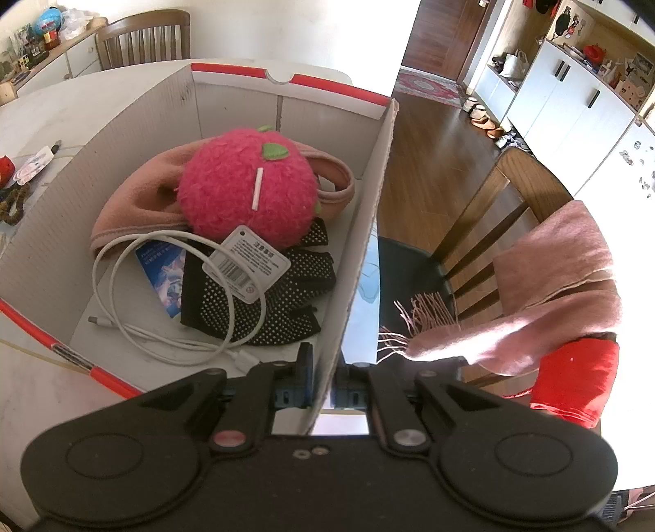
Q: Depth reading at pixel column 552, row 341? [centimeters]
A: That's 32.8 centimetres.
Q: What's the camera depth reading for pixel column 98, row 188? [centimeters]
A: Roughly 18.5 centimetres.
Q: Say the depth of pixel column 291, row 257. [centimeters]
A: Somewhere near 21.6 centimetres.
